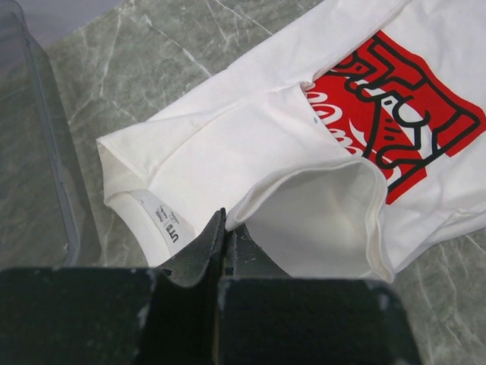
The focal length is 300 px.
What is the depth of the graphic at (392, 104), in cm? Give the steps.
Real span ≈ 17.5 cm
Opposite edges: (352, 54), (438, 161)
Apparent span = √((438 - 352)² + (161 - 54)²) = 137 px
Depth = focal length × real span / apparent span = 300 × 17.5 / 137 = 38.3 cm
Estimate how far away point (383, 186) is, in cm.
17.6
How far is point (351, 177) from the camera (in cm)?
17.3
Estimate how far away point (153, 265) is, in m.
0.346
